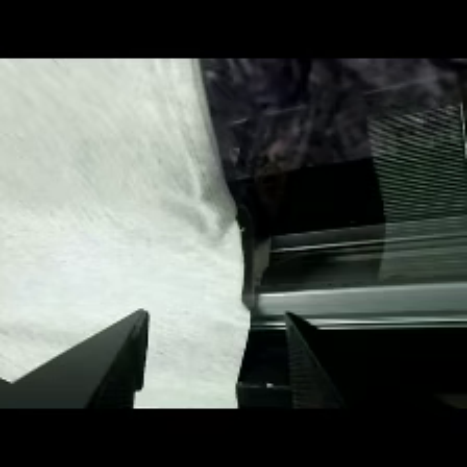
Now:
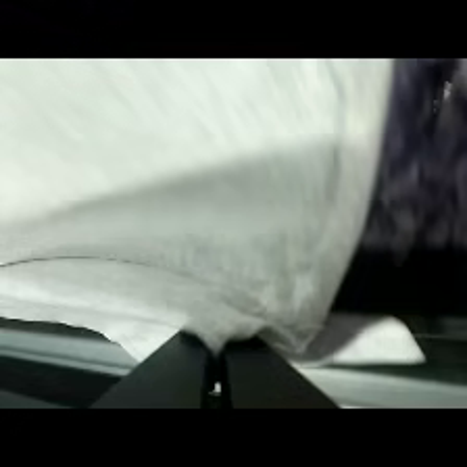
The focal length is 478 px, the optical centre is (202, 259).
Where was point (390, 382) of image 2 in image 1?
[285, 297]
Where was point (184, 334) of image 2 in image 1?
on the gripper
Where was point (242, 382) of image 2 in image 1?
on the gripper
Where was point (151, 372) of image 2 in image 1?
on the gripper
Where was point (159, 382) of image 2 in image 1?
on the gripper
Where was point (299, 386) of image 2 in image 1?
on the gripper
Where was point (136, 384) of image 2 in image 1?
on the gripper
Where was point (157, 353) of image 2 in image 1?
on the gripper
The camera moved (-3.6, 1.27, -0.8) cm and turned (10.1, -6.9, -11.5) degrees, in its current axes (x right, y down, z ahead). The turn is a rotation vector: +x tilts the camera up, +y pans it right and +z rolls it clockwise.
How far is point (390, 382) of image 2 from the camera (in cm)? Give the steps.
Same point in image 1: (285, 297)
Lens distortion: small
Without the rotation = (285, 297) rotated by (-10.1, 6.9, 11.5) degrees = (331, 409)
Shift in x = 331 - 390 = -59 px
Pixels from centre = 331 - 202 = 129 px
Depth = (focal length * move right - pixels from centre * move ahead) / shift = (478 * (-3.6) - 129 * (-0.8)) / (-59) = (-1720.8 - (-103.2)) / (-59) = -1617.6 / (-59) = 27.4 cm
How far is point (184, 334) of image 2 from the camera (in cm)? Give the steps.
Same point in image 1: it moves with the camera, so can't triangulate
Estimated depth ≈ 17.3 cm
